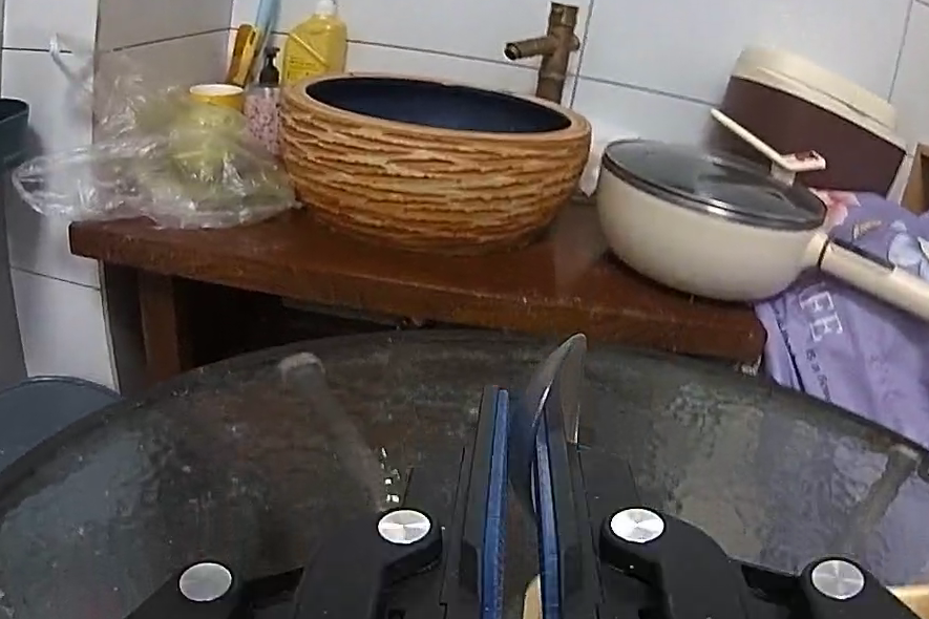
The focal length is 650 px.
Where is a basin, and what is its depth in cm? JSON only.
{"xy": [434, 166], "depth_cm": 62.7}
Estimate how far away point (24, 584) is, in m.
0.22
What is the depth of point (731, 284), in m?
0.68
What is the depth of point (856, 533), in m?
0.38
